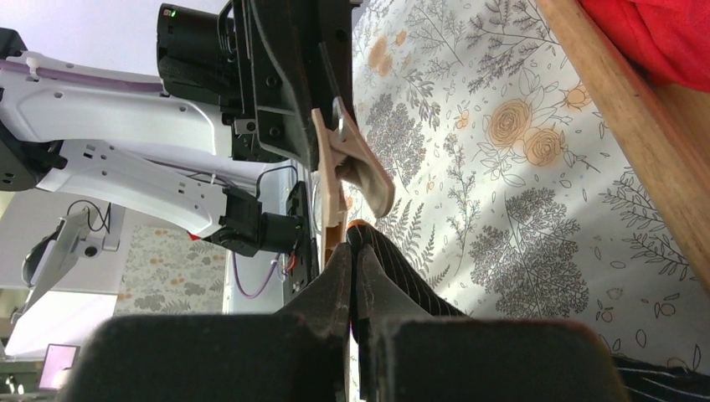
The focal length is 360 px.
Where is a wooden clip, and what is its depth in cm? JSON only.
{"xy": [348, 163], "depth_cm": 15.6}
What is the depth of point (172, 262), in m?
2.220
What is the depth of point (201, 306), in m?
2.149
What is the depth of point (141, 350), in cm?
3.1
